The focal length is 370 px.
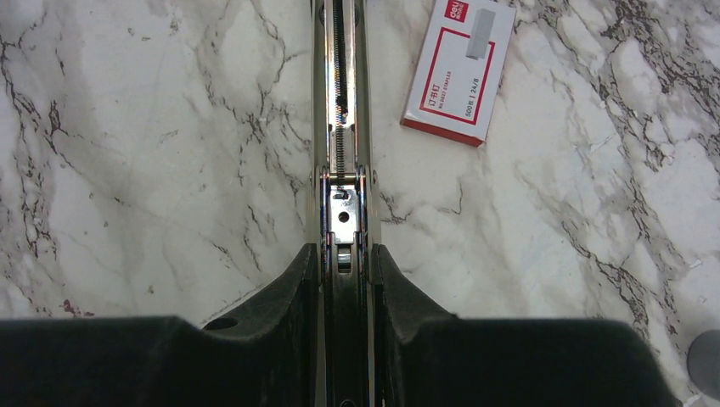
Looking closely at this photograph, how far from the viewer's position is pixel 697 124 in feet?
0.610

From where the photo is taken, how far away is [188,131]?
0.562ft

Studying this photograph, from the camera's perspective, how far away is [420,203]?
174 mm

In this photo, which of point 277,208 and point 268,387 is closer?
point 268,387

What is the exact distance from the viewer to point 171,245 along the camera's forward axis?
166 mm

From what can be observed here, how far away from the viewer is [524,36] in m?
0.186

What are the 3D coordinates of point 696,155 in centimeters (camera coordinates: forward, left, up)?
(18.4, -16.9, 2.5)

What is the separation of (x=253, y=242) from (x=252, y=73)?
8.1 cm

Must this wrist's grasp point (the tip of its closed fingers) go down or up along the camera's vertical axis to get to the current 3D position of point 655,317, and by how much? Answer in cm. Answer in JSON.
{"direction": "down", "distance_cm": 3.5}

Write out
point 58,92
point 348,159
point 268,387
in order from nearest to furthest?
point 268,387 → point 348,159 → point 58,92

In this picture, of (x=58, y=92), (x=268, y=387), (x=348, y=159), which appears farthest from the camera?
(x=58, y=92)

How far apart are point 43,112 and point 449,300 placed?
20.7 centimetres

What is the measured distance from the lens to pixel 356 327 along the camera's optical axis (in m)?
0.127

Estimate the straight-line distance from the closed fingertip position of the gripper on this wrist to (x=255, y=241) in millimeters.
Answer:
47

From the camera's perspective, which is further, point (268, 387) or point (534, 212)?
point (534, 212)

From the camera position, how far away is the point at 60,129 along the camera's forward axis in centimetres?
16.8

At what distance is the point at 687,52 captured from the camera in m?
0.190

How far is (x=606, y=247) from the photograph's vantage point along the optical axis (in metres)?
0.177

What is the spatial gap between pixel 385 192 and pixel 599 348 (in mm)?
143

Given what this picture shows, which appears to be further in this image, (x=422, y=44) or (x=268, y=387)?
(x=422, y=44)

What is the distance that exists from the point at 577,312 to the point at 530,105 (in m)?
0.102

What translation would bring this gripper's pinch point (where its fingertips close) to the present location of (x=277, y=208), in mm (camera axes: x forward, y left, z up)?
(21, 34, 18)

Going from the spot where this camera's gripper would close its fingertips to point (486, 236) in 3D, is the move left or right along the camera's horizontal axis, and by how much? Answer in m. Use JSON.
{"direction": "right", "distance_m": 0.064}

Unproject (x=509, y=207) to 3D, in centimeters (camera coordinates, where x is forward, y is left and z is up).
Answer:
(17.6, -7.1, -0.1)

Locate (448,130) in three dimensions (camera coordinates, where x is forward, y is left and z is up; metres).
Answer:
(0.168, -0.040, 0.035)

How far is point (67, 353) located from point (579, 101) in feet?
0.700

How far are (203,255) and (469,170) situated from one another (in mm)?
130
